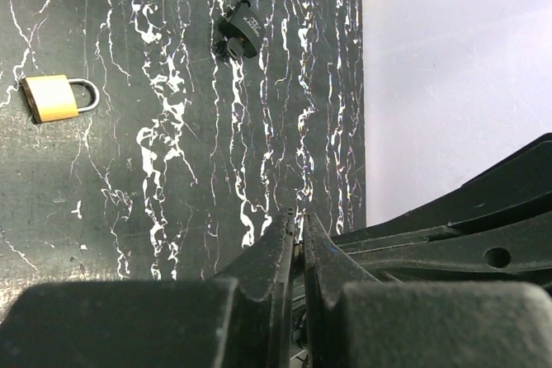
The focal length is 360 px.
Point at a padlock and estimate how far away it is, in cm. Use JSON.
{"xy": [49, 93], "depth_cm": 29.2}
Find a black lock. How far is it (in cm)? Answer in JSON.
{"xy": [243, 30], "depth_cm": 46.0}
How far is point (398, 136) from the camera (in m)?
0.792
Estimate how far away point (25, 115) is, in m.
0.290
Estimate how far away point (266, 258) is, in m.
0.094
